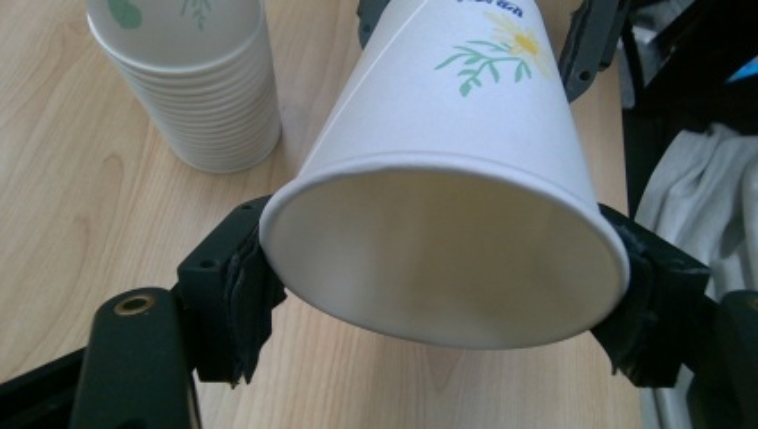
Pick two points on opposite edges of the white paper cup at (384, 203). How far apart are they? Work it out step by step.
Real span ≈ 6.3 cm
Edges: (265, 246), (576, 135)
Apparent span = sqrt((576 - 265)^2 + (246 - 135)^2) = 330 px
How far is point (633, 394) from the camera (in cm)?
23.7
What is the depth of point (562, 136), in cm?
6.8
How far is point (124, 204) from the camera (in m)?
0.231
